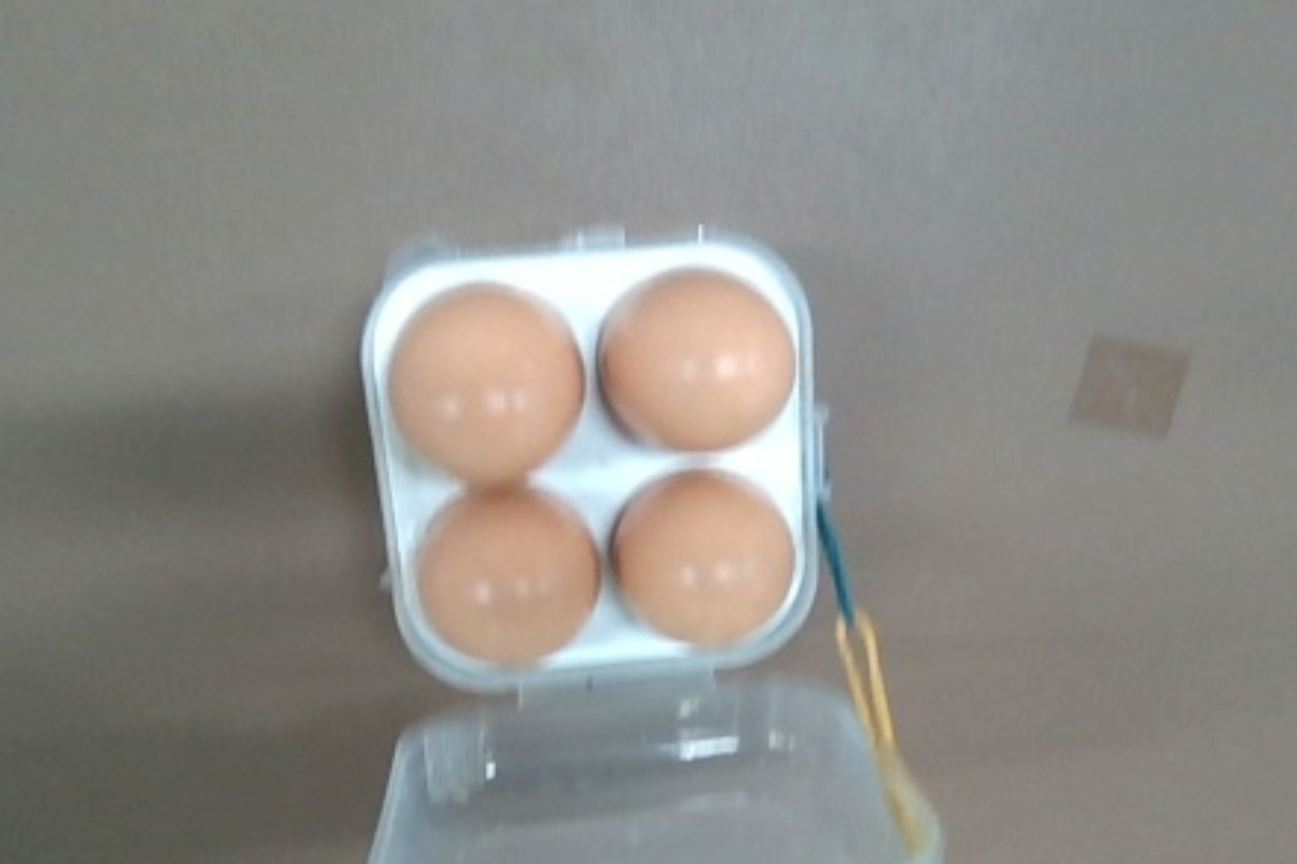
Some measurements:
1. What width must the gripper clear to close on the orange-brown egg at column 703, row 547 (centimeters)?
4.0
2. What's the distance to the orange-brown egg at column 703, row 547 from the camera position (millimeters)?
252
